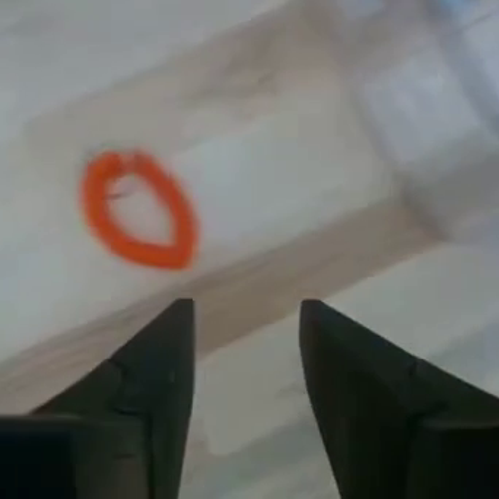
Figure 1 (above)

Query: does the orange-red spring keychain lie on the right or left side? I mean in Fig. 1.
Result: left
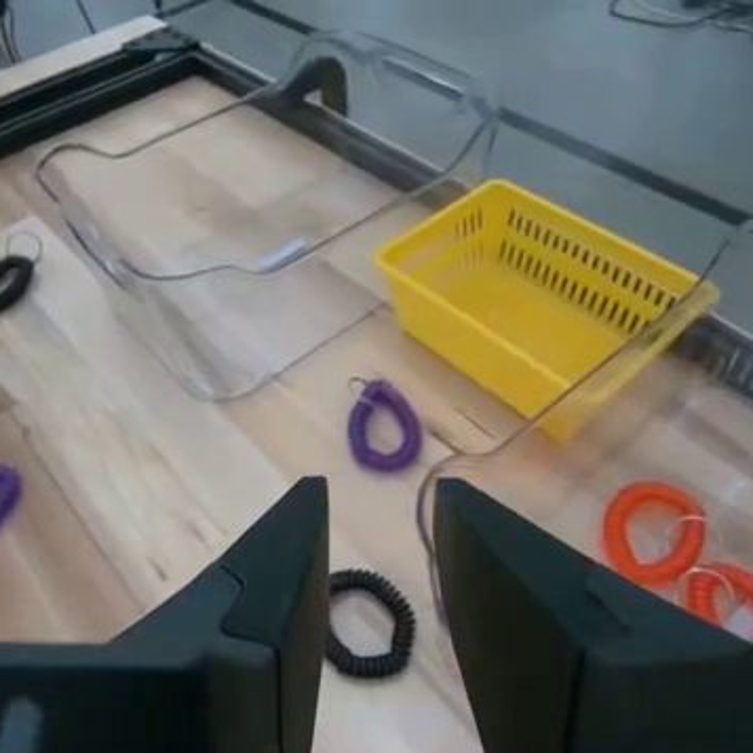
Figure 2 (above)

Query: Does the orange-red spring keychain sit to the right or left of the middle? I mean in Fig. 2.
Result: right
